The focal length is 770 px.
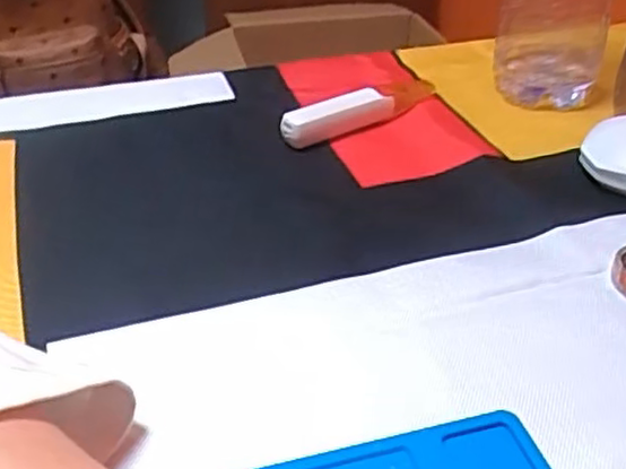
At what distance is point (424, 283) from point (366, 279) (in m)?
0.025

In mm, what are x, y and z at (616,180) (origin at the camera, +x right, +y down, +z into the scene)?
(150, -27, 381)

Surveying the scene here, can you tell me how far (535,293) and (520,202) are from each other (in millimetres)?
70

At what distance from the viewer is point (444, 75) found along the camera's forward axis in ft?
1.713

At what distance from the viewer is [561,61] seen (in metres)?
0.488

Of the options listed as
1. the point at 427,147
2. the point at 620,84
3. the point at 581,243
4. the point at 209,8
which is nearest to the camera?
the point at 581,243

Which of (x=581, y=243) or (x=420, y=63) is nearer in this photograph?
(x=581, y=243)

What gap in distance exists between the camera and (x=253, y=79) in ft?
1.699

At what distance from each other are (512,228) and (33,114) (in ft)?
1.059

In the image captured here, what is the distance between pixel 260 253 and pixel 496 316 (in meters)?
0.113

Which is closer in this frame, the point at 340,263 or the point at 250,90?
the point at 340,263

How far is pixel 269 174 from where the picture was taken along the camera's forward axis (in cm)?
43.0

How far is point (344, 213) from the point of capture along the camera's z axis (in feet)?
1.251

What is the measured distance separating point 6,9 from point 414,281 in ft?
2.901

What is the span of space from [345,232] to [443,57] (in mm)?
235

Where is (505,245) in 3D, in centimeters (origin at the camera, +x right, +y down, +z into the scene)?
(9.0, 0.5, 36.1)

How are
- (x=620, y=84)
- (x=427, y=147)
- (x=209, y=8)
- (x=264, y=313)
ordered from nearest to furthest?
(x=264, y=313) < (x=427, y=147) < (x=620, y=84) < (x=209, y=8)

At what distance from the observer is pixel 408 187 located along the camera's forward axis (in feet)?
1.338

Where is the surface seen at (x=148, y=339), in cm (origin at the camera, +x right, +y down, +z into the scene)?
(-6.7, 4.3, 31.7)

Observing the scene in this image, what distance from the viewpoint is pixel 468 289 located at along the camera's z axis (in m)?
0.336

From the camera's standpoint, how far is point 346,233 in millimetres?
366

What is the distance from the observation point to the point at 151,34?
1.427 metres

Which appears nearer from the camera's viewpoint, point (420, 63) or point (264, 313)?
point (264, 313)
